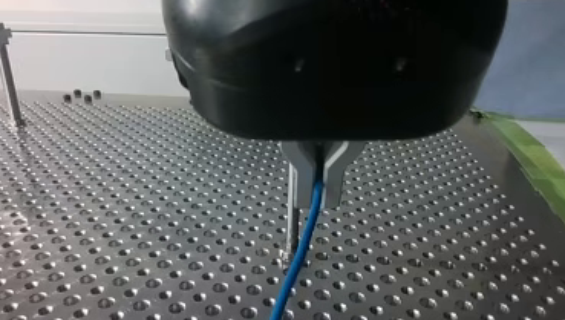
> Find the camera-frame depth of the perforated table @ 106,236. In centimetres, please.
The image puts the perforated table @ 106,236 at a depth of 32.7 cm.
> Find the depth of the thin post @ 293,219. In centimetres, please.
The image puts the thin post @ 293,219 at a depth of 29.0 cm.
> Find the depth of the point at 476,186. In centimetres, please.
The image puts the point at 476,186 at a depth of 41.5 cm.
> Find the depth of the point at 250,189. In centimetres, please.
The image puts the point at 250,189 at a depth of 40.2 cm.
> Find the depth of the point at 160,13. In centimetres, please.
The image puts the point at 160,13 at a depth of 130.6 cm.
